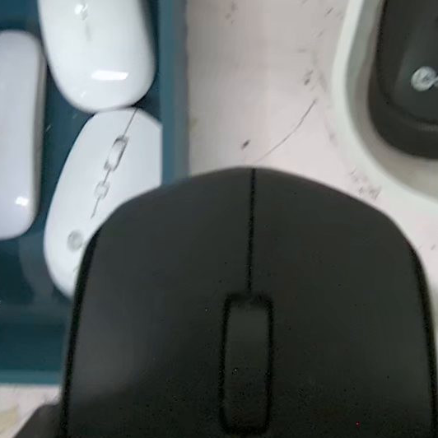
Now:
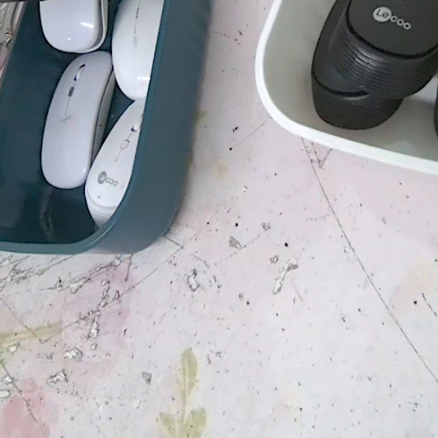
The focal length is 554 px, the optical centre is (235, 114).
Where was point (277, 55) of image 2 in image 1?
[353, 80]
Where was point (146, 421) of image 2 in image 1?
out of view
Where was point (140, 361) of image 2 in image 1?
out of view
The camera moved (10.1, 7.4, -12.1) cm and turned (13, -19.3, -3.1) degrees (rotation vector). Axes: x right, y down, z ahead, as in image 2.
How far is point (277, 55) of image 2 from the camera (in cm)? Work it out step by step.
Match in image 1: (353, 80)
Lens distortion: small
Corrected for the turn = (353, 80) rotated by (-13, 19.3, 3.1) degrees = (575, 225)
Shift in x = 575 - 277 = 298 px
Pixels from centre = 575 - 235 = 340 px
Depth = (focal length * move right - pixels from centre * move ahead) / shift = (554 * 10.1 - 340 * (-12.1)) / 298 = (5595.4 - (-4114)) / 298 = 9709.4 / 298 = 32.6 cm
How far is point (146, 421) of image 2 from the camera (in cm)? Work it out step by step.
Match in image 1: out of view, so can't triangulate
Depth by eye: about 35.2 cm
